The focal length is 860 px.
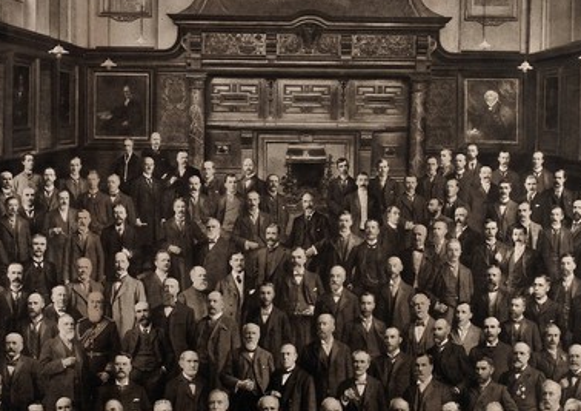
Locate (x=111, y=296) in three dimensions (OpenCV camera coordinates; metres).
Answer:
(-1.79, 0.91, 8.51)

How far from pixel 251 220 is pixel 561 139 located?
3636 mm

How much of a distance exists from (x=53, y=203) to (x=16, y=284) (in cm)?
170

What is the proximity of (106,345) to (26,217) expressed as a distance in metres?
2.16

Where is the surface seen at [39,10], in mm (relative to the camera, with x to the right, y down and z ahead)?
(-3118, -2421, 10409)

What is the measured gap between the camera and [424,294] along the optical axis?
28.1 ft

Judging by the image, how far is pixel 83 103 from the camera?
10.6 meters

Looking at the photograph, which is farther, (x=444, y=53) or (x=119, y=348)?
(x=444, y=53)

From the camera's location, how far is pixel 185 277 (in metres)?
9.33

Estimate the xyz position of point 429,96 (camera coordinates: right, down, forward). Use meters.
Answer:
(1.69, -1.33, 10.47)

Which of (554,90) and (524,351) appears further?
(554,90)

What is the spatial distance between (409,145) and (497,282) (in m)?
2.43

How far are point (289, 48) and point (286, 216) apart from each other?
2122 millimetres

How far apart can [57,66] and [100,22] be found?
779 mm

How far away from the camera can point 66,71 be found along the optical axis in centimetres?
1052

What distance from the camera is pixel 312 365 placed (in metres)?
7.78

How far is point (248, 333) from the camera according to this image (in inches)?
309

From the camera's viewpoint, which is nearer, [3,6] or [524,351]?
[524,351]

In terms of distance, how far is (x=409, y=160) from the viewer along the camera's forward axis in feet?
34.7

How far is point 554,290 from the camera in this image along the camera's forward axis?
8759mm

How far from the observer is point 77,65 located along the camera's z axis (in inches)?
416
